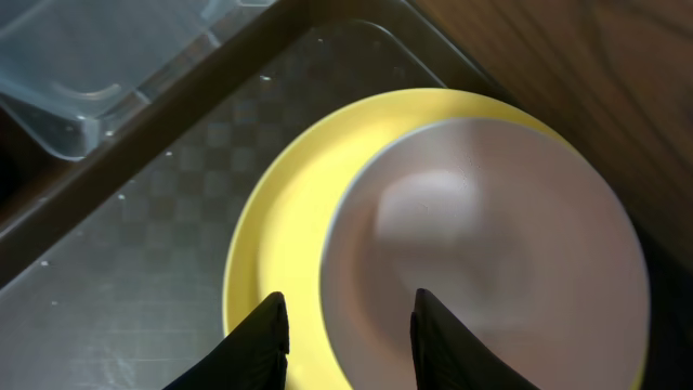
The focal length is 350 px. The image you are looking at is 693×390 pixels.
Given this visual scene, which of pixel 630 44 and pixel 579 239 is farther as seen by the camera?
pixel 630 44

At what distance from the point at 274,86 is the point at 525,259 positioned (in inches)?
5.86

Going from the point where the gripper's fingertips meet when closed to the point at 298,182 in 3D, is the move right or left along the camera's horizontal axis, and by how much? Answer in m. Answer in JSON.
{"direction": "left", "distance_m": 0.021}

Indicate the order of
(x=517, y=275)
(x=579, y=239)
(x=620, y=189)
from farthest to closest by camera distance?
(x=620, y=189), (x=517, y=275), (x=579, y=239)

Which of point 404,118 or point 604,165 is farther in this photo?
point 604,165

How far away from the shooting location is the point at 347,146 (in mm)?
168

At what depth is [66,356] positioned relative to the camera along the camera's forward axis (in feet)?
0.51

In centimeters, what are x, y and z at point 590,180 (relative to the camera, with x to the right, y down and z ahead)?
(9.7, -0.5, 13.6)

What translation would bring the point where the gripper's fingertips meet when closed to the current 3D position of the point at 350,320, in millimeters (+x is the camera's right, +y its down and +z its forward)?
(3, 17, 49)

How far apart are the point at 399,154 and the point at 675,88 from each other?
0.19m

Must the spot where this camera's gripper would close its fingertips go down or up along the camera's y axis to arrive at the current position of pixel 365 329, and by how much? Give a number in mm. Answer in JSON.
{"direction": "down", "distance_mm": 24}

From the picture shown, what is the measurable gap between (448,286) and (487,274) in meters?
0.02

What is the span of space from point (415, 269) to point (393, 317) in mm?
25

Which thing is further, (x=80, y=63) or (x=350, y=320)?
(x=80, y=63)

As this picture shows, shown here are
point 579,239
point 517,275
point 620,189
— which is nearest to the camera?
point 579,239

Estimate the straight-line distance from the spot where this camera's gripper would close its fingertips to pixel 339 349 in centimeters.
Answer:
3.2

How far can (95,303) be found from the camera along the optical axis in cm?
15.9

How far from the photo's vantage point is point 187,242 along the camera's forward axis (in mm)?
167

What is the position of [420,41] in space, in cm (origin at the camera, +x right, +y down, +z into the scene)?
(4.2, -8.3, 19.1)

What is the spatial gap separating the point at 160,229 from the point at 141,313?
0.04 metres

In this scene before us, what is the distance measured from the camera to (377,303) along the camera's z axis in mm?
164

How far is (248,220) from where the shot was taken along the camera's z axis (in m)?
0.15

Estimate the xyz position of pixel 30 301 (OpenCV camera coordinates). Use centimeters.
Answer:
(-14.1, 4.9, 15.7)

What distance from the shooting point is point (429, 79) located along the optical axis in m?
0.19

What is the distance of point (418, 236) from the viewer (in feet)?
0.56

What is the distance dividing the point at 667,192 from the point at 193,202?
25.3 centimetres

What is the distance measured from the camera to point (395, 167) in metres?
0.15
